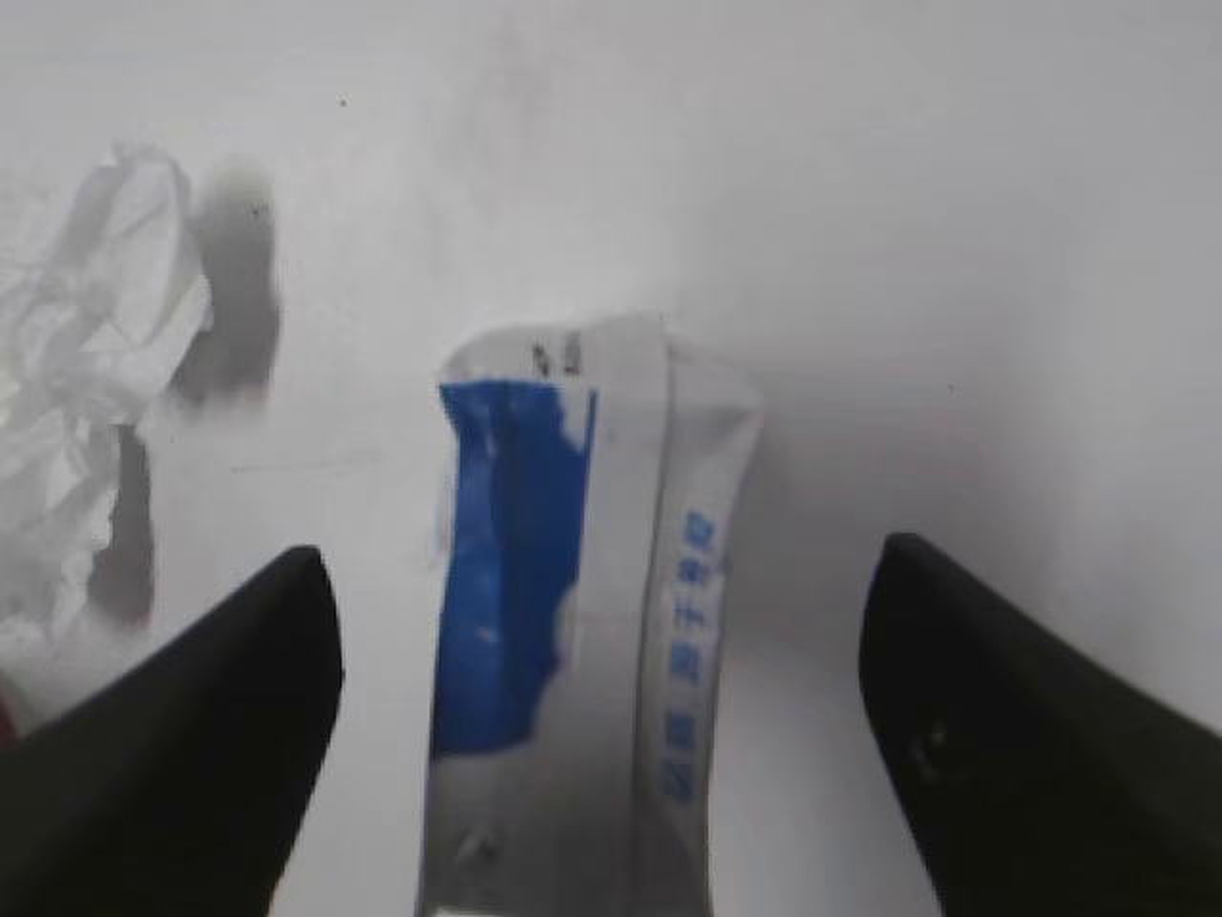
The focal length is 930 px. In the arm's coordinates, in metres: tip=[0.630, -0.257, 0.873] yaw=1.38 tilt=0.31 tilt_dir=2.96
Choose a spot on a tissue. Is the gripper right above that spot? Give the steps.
Tissue: pixel (100, 323)
Going straight down, the gripper lands at: (606, 620)
Offset right in the picture ≈ -0.089 m
Offset up in the picture ≈ 0.037 m
Picture right, in the arm's axes = (cos(yaw), sin(yaw)) = (cos(1.38), sin(1.38)) = (0.190, 0.982)
Picture up, in the arm's axes = (-sin(yaw), cos(yaw)) = (-0.982, 0.190)
Move = offset right · picture right + offset up · picture up = -0.089 · (0.190, 0.982) + 0.037 · (-0.982, 0.190) = (-0.053, -0.080) m
New position = tip + move = (0.630, -0.257) + (-0.053, -0.080) = (0.577, -0.337) m
Distance to move = √((-0.053)² + (-0.080)²) = 0.096 m
Lined up (within 0.02 m)? 0.096 ≥ 0.02, so no
